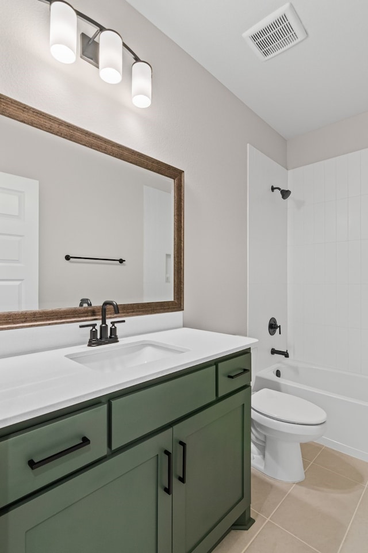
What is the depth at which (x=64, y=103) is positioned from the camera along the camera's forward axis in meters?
1.27

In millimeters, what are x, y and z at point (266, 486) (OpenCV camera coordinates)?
(485, 1233, 1771)

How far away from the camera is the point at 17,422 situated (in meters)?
0.65

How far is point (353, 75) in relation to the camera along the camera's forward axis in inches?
82.2

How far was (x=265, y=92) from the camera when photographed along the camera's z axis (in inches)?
88.9

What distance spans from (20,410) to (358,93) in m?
2.87

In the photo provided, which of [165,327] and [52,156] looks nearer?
[52,156]

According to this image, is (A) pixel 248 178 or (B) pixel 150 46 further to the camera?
(A) pixel 248 178

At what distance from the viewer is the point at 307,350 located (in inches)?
112

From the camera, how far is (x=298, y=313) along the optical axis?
9.53 feet

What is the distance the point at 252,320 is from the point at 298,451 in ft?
3.05

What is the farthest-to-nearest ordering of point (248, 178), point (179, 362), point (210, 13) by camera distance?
1. point (248, 178)
2. point (210, 13)
3. point (179, 362)

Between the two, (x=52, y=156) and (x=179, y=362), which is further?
(x=52, y=156)

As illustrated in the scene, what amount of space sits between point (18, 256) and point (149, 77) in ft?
3.45

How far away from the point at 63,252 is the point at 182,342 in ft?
2.15

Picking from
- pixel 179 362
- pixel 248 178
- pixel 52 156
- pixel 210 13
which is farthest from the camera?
pixel 248 178

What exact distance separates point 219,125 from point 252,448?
2.23m

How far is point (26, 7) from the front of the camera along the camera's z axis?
1.15m

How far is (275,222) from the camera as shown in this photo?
276 centimetres

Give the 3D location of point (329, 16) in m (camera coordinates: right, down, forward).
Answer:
(0.77, -1.38, 1.61)

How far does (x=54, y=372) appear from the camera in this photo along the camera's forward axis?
2.97 ft

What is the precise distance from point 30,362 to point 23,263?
1.24 feet

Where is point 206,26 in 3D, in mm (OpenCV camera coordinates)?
(125, -1378, 1665)
